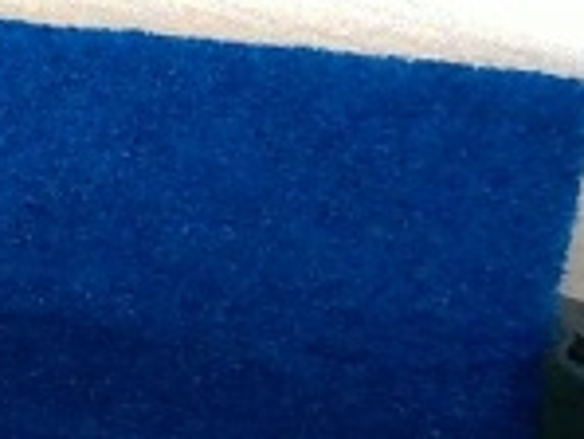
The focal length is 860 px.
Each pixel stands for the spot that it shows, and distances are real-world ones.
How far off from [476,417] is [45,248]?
0.046 m

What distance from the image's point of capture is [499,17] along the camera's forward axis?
12.2cm

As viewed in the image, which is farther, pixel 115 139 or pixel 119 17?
pixel 119 17

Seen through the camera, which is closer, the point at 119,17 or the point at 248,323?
the point at 248,323

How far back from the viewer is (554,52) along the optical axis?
0.123 metres

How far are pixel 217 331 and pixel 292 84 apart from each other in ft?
0.087

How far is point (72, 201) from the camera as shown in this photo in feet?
0.296

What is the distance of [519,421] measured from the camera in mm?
80

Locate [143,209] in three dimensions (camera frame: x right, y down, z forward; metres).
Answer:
(-0.016, -0.001, 0.090)

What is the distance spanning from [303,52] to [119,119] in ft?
0.066

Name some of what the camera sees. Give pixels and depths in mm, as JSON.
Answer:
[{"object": "sponge", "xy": [103, 299], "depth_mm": 91}]

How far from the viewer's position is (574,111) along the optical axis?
0.092 metres

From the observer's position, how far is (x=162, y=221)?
0.090 m

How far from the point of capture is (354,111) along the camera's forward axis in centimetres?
9.1

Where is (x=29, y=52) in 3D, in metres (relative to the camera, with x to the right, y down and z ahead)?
(-0.028, -0.018, 0.090)

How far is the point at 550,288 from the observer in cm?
8.7
